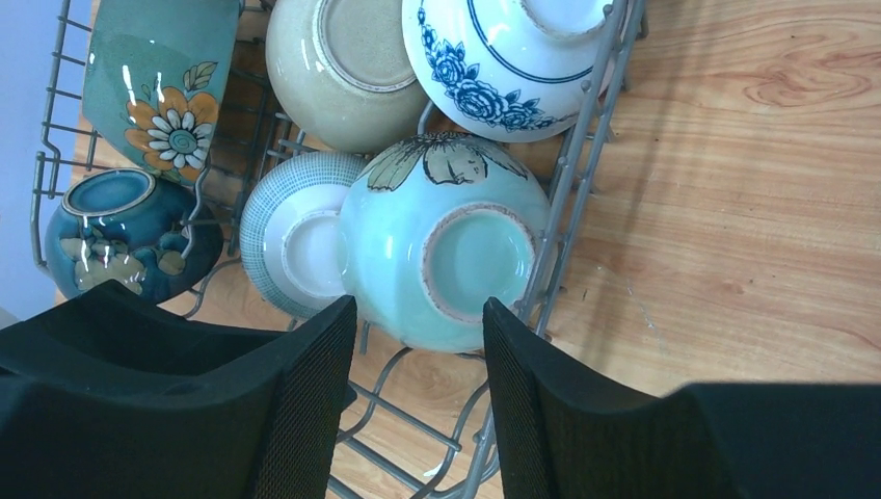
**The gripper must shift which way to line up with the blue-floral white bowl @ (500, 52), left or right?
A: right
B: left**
A: right

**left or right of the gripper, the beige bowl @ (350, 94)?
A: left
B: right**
A: left

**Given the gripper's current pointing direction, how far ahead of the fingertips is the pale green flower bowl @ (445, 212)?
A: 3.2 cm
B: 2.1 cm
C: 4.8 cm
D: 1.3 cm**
C: 4.8 cm

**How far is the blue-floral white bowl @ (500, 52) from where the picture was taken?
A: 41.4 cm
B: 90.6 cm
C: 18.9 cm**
C: 18.9 cm

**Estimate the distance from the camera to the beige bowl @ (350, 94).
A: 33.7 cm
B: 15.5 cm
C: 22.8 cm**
C: 22.8 cm

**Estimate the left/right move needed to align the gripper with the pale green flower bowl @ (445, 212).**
0.9 cm to the right

